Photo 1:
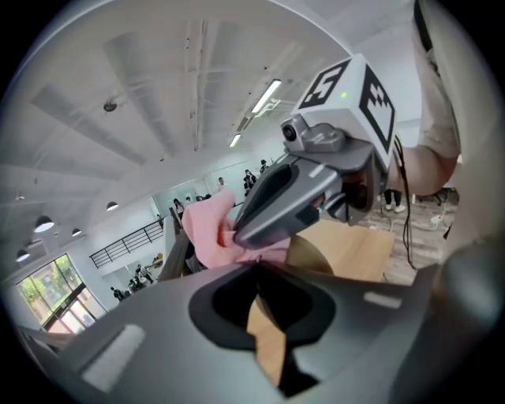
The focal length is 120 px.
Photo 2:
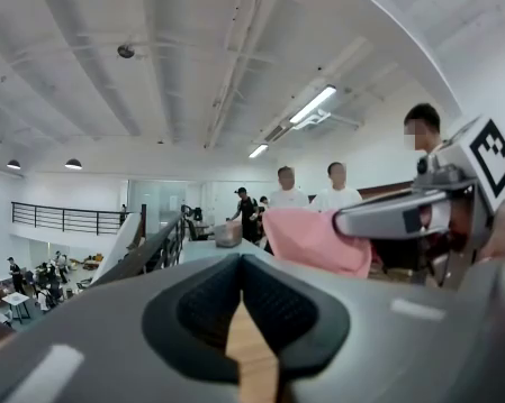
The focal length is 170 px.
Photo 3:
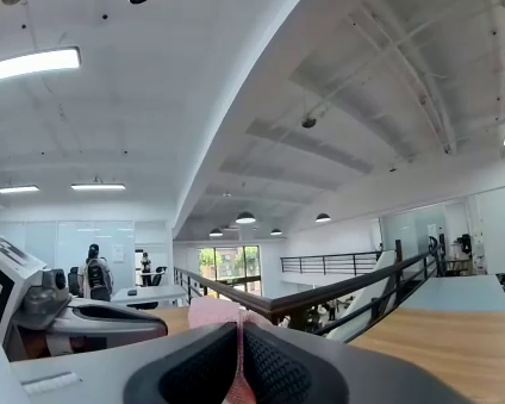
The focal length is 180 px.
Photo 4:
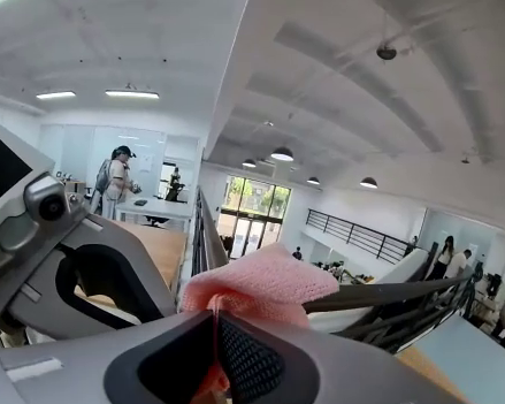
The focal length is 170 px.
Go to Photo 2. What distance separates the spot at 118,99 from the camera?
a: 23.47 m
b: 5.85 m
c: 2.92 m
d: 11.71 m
c
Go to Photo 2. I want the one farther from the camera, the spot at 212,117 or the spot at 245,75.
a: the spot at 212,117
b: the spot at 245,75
a
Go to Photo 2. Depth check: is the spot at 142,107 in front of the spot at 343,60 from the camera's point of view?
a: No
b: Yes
a
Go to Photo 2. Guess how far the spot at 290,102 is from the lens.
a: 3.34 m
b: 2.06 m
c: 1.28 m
a
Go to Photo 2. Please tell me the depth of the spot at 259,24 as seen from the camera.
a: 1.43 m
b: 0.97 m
a
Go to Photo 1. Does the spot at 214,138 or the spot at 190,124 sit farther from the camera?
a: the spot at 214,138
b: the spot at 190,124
a
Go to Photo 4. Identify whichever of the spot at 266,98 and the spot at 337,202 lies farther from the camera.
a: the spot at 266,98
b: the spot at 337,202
b
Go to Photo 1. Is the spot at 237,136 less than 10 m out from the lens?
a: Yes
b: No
a
